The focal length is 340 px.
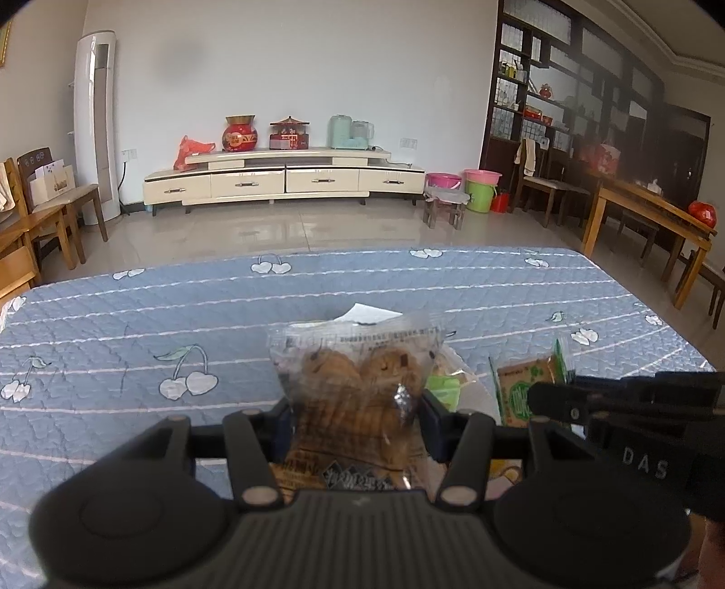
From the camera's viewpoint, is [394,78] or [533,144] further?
[533,144]

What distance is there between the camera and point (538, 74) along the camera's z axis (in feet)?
8.40

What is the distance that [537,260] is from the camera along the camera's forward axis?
695 millimetres

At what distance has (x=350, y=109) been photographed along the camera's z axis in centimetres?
242.7

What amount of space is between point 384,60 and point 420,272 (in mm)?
2667

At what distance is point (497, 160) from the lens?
292.7 centimetres

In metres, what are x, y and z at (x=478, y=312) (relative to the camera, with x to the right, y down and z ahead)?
(0.178, -0.007, 0.495)

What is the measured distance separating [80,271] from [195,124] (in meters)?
1.47

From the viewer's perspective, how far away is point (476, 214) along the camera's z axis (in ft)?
9.19

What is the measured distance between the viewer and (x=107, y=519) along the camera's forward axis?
43 millimetres

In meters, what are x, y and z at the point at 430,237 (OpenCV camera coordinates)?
(0.465, -0.540, 2.224)

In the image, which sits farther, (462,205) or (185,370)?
(462,205)

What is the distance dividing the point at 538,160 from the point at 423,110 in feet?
4.44

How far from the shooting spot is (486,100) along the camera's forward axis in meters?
2.61

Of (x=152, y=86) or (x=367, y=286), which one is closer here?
(x=367, y=286)

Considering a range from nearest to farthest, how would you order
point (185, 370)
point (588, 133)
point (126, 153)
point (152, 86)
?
point (185, 370) < point (152, 86) < point (126, 153) < point (588, 133)

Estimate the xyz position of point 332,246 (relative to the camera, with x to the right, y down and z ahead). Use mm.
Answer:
(-178, -430, 2034)

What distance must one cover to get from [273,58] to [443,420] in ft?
9.60

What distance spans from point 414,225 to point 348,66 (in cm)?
147.9

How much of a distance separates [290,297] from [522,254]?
0.54m

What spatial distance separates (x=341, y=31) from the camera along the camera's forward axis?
79.87 inches

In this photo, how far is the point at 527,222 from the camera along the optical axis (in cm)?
284.7

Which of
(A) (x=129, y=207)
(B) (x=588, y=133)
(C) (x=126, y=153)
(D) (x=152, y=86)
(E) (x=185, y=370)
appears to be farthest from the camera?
(B) (x=588, y=133)
